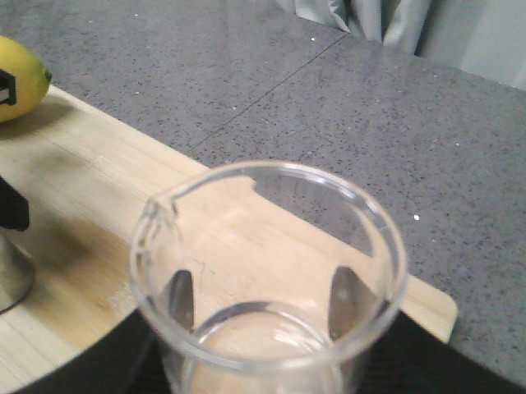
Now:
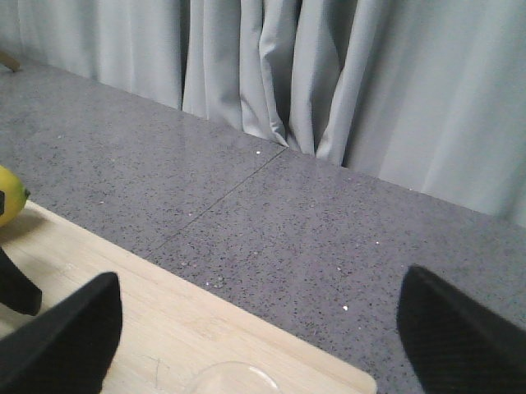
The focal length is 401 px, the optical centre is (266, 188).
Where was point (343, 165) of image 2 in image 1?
[416, 53]
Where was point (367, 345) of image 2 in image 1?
[443, 261]
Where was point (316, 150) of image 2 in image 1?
[383, 35]
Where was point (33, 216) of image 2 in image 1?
[60, 104]
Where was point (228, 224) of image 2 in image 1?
[277, 120]
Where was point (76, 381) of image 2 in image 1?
on the gripper
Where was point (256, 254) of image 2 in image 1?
[309, 153]
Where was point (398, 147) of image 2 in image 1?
[489, 29]
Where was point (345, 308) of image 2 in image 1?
[416, 217]
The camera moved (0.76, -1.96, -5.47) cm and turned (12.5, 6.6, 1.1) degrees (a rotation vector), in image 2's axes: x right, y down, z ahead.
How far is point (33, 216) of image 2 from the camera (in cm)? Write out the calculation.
Same point in image 1: (60, 104)
Lens distortion: small
Corrected for the turn = (60, 104) rotated by (-12.5, -6.6, -1.1) degrees = (2, 195)
Shift in x = 2 - 33 = -31 px
Pixels from centre = 2 - 266 = -264 px
Depth = (focal length × move right - pixels from centre × move ahead) / shift = (401 × 0.76 - (-264) × (-5.47)) / (-31) = (304.76 - 1444.08) / (-31) = -1139.32 / (-31) = 36.8 cm
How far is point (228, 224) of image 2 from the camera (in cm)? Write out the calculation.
Same point in image 1: (277, 120)
Lens distortion: small
Corrected for the turn = (277, 120) rotated by (-12.5, -6.6, -1.1) degrees = (230, 208)
Shift in y = 208 - 224 = -16 px
Pixels from centre = 208 - 188 = 20 px
Depth = (focal length × move down - pixels from centre × move ahead) / shift = (401 × (-1.96) - 20 × (-5.47)) / (-16) = (-785.96 - (-109.4)) / (-16) = -676.56 / (-16) = 42.3 cm
